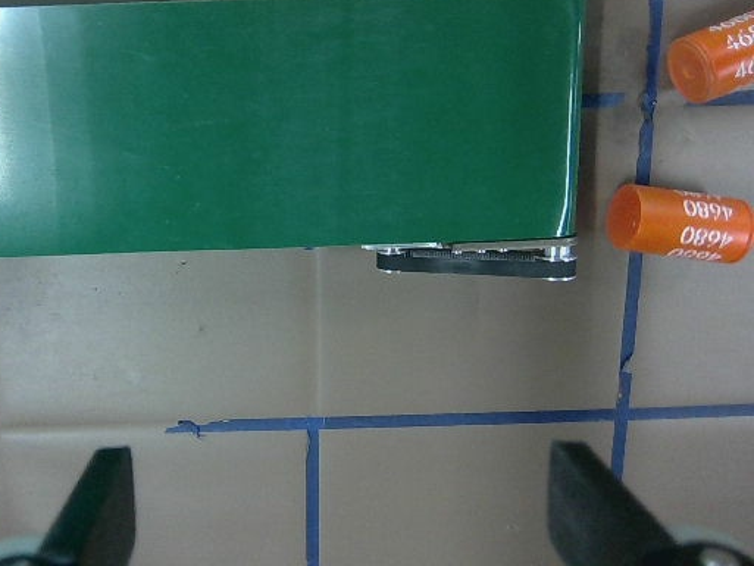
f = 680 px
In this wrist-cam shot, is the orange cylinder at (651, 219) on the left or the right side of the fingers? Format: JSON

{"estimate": "right"}

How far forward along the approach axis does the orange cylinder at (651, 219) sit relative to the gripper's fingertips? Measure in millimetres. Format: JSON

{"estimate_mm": 296}

